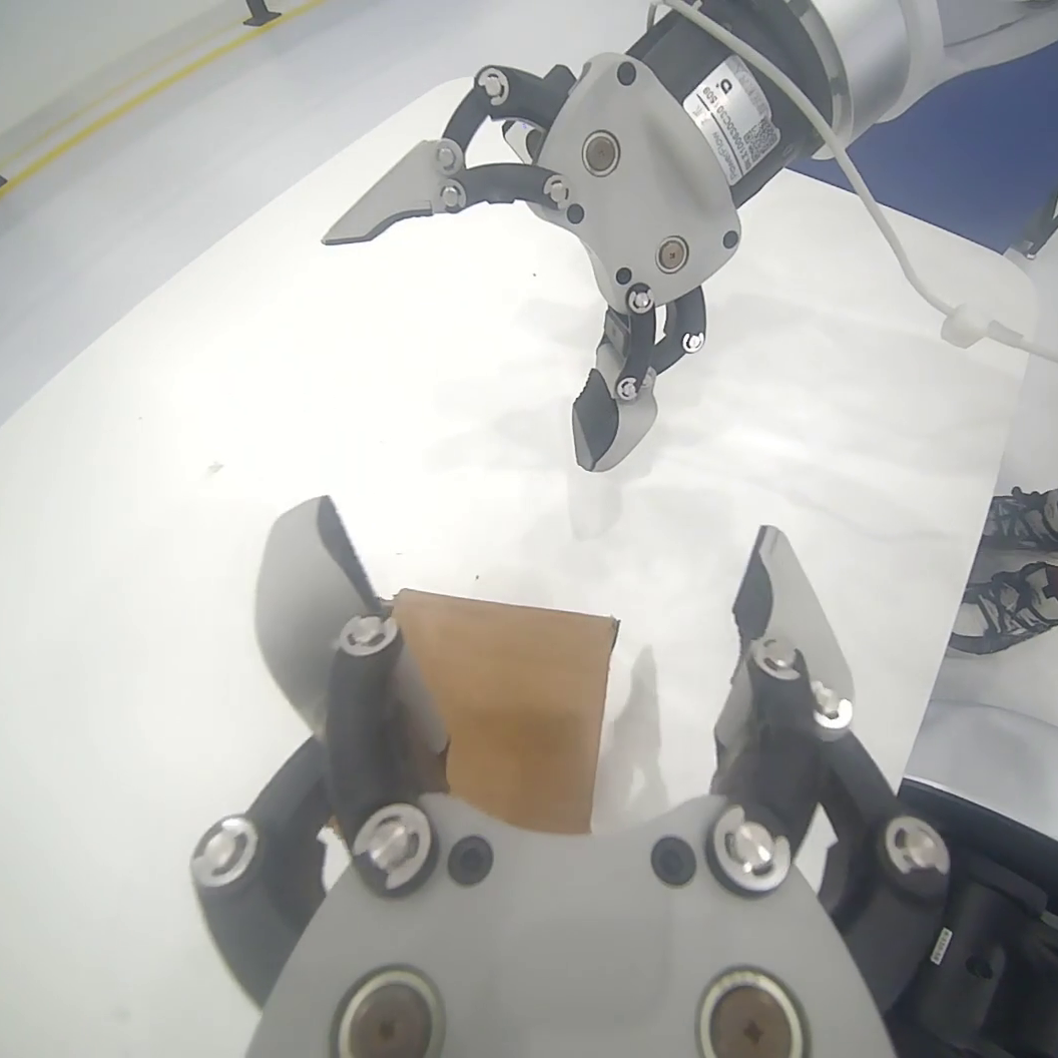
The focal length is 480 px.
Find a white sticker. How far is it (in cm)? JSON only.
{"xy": [729, 108], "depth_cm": 14.2}
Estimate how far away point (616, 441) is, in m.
0.21
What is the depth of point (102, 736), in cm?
23.1
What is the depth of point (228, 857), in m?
0.06
